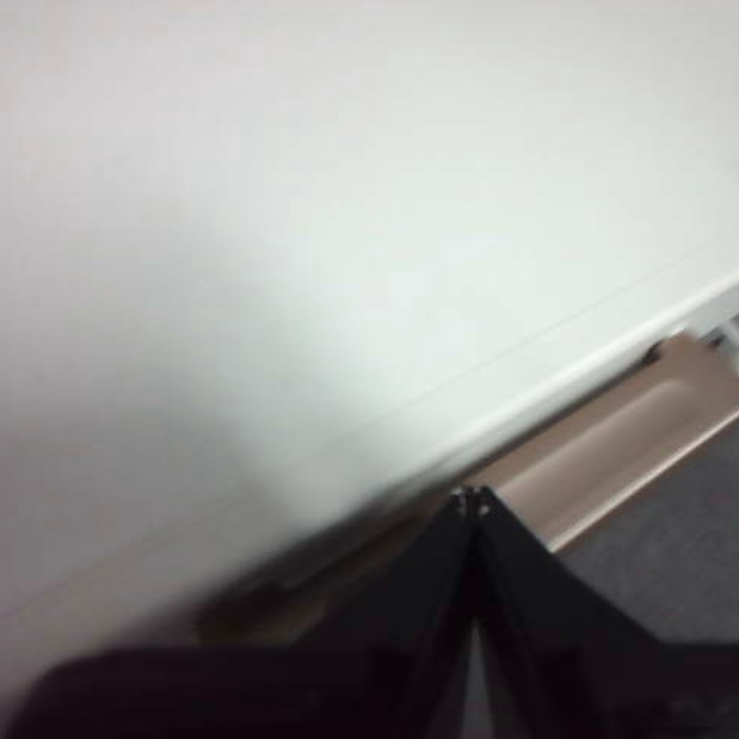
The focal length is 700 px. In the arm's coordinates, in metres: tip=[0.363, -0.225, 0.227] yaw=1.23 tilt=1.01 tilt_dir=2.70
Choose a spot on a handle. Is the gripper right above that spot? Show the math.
Handle: at (630, 438)
Where the gripper would land: (471, 558)
Gap right in the picture ≈ 0.040 m
Gap up in the picture ≈ 0.037 m
Picture right, in the arm's axes = (cos(yaw), sin(yaw)) = (cos(1.23), sin(1.23)) = (0.334, 0.942)
Picture up, in the arm's axes = (-sin(yaw), cos(yaw)) = (-0.942, 0.334)
Move = gap right × picture right + gap up × picture up = 0.040 × (0.334, 0.942) + 0.037 × (-0.942, 0.334) = (-0.021, 0.050) m
New position = tip + move = (0.363, -0.225) + (-0.021, 0.050) = (0.342, -0.175) m
Length of the move = √((-0.021)² + 0.050²) = 0.054 m
Lined up (within 0.02 m)? 0.054 ≥ 0.02, so no
